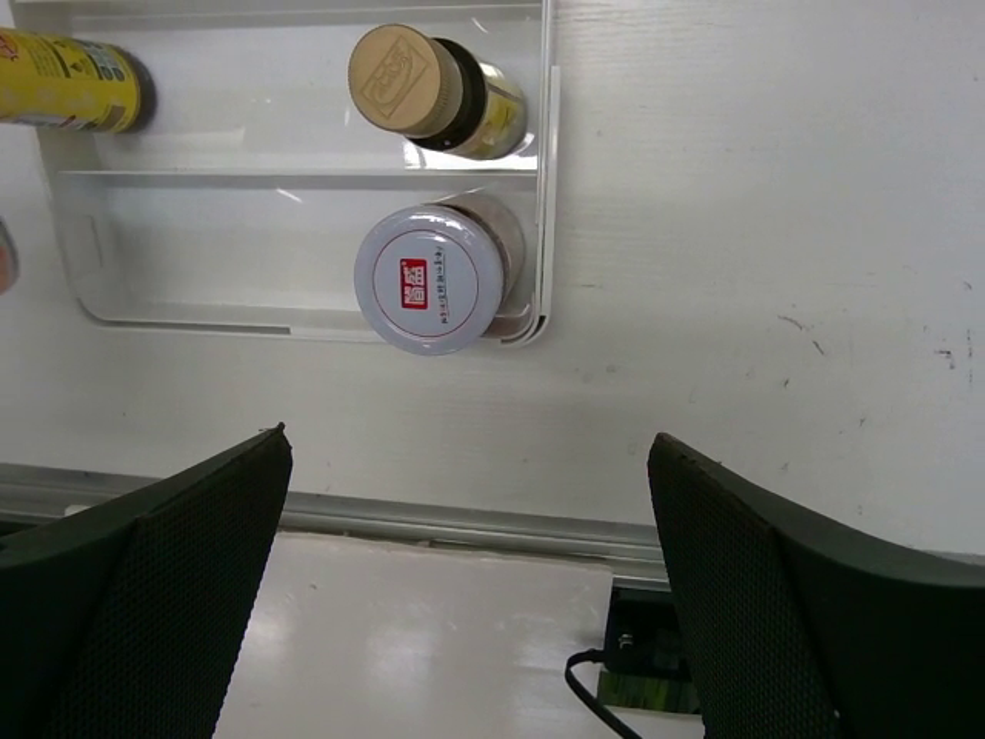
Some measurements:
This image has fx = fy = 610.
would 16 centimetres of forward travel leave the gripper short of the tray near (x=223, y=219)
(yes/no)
Yes.
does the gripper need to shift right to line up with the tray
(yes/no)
No.
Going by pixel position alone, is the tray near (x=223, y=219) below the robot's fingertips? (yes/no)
No.
